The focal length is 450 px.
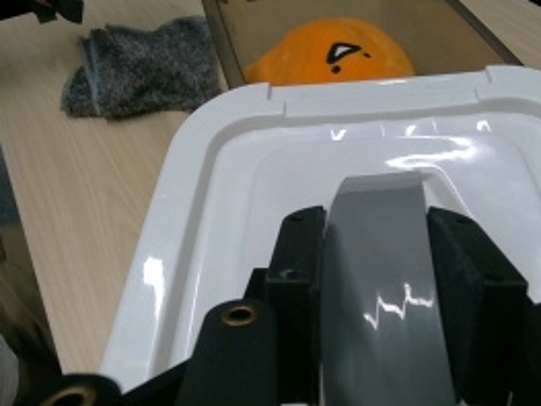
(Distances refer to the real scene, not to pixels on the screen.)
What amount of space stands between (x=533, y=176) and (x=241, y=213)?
0.105 m

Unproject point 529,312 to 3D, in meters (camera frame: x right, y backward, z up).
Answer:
(0.042, -0.067, -0.018)

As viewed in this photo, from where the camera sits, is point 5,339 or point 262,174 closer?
point 262,174

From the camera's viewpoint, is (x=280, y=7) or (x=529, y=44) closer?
(x=280, y=7)

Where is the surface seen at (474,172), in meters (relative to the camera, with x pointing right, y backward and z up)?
(0.075, -0.156, 0.011)

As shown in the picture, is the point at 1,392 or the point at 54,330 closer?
the point at 54,330

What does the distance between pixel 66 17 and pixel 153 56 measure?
0.081m

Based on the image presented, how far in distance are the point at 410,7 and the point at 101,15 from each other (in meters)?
0.411

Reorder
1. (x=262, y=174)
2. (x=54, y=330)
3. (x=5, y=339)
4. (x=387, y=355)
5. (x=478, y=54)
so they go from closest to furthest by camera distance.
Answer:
(x=387, y=355) → (x=262, y=174) → (x=478, y=54) → (x=54, y=330) → (x=5, y=339)

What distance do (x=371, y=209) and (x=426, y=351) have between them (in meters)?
0.032

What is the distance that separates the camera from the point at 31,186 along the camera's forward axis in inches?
16.33

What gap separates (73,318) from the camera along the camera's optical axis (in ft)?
1.073

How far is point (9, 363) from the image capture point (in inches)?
15.85

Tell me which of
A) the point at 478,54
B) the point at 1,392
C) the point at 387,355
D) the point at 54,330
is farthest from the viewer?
the point at 1,392

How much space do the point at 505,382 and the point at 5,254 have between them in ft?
1.629

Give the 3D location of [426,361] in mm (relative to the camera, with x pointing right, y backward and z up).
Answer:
(27, -72, -27)

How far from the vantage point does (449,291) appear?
0.261 feet

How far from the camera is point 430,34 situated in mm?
324

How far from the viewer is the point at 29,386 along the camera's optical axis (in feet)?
1.374

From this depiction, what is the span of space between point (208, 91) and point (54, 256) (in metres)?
0.196

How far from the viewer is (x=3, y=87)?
1.688 feet

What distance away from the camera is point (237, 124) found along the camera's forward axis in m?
0.181

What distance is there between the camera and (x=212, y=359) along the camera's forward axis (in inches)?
2.42
